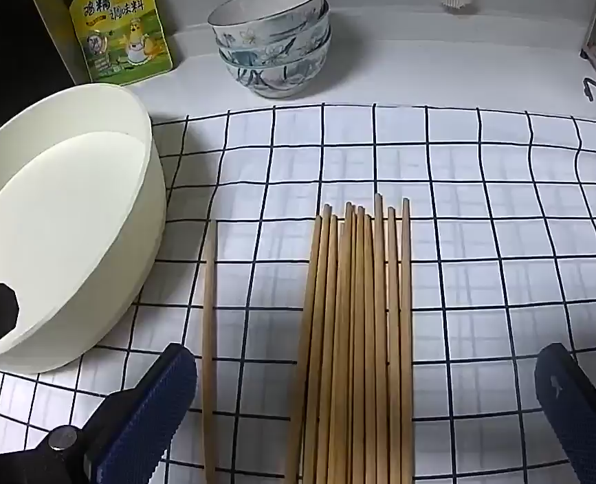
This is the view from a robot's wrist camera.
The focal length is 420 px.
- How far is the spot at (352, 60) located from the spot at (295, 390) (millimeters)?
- approx. 369 millimeters
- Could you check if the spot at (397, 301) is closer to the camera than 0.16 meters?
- no
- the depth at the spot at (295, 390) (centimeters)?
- approx. 27.0 centimeters
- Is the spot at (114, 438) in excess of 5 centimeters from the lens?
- yes
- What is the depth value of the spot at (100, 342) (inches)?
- approx. 12.3 inches
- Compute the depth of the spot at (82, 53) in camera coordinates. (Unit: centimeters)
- approx. 48.4 centimeters
